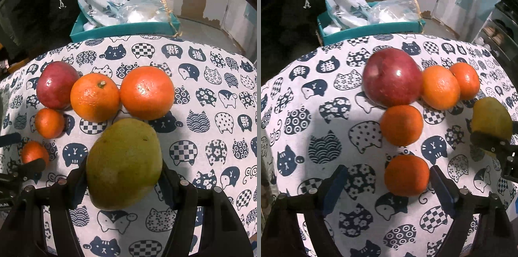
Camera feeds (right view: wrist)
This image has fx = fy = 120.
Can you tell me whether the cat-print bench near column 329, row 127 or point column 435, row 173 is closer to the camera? point column 435, row 173
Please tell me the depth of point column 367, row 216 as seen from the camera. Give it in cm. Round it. about 11cm
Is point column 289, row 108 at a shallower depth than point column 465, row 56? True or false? true
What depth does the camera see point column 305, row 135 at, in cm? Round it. about 12cm
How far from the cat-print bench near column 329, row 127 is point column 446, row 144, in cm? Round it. about 16cm
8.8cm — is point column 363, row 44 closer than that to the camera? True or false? false
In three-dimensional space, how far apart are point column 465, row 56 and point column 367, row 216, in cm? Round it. about 38cm
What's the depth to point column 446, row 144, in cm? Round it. about 16cm
